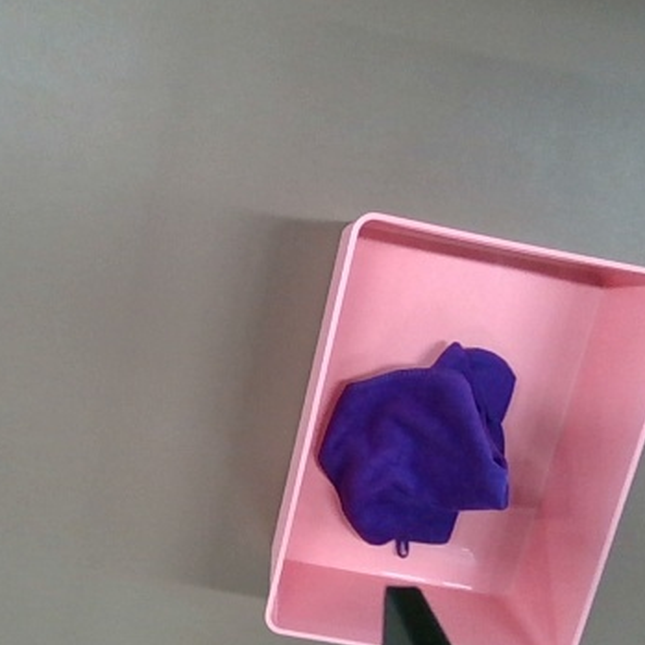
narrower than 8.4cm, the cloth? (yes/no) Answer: no
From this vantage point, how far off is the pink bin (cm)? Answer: 52.4
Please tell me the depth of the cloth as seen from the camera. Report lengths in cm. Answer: 57.6
